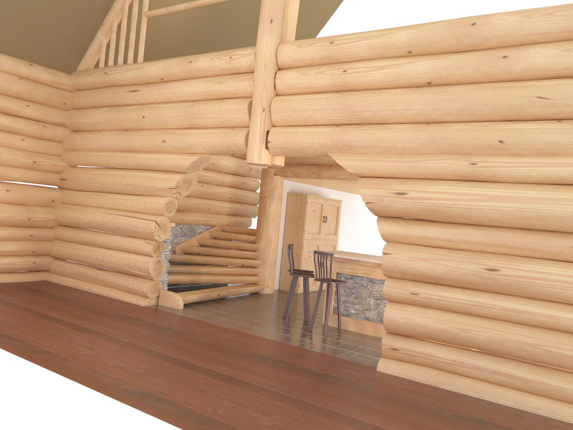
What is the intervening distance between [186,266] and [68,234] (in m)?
2.49

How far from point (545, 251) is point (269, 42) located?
4823 millimetres

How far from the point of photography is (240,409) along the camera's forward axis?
4.64 meters

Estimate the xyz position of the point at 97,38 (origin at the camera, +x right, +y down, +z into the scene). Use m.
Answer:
(-3.91, -3.65, 10.26)

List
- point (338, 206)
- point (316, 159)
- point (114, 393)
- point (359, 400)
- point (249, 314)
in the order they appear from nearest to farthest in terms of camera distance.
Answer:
point (114, 393) < point (359, 400) < point (249, 314) < point (316, 159) < point (338, 206)

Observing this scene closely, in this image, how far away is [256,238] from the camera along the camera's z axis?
459 inches

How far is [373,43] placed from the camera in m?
6.70

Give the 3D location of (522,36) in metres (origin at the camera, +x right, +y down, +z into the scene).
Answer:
(2.72, -2.06, 5.73)

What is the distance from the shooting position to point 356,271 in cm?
844

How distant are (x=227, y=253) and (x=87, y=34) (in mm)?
5479

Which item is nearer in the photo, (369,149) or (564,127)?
(564,127)

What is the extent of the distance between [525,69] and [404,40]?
1550mm

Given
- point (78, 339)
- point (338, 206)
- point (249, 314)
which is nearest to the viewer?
point (78, 339)

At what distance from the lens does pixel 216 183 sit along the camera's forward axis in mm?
11959

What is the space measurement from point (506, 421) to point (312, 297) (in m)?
6.90

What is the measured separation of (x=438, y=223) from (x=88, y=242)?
6906 millimetres

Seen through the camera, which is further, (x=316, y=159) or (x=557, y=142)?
(x=316, y=159)

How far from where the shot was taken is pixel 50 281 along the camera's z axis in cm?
1036

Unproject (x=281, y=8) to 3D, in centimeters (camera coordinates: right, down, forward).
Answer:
(-8, -317, 763)

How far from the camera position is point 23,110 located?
972 cm

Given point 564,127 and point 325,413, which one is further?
point 564,127

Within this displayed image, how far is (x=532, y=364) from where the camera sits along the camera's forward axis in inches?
216

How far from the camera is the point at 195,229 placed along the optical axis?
38.0 feet
